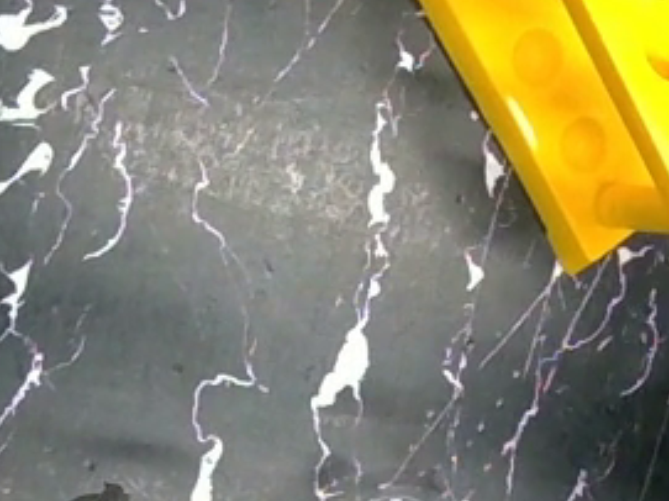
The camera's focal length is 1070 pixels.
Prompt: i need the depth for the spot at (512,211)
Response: Depth: 0.357 m.

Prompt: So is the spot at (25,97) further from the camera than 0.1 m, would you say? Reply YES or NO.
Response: YES

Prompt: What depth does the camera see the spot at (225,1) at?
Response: It's 0.325 m away.

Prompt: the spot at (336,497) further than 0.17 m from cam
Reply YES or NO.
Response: YES

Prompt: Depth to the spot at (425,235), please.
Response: Around 0.349 m.

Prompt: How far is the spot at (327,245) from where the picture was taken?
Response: Its depth is about 0.340 m.

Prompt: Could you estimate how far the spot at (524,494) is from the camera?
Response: Somewhere near 0.368 m.

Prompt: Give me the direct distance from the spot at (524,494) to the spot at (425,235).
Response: Roughly 0.100 m.

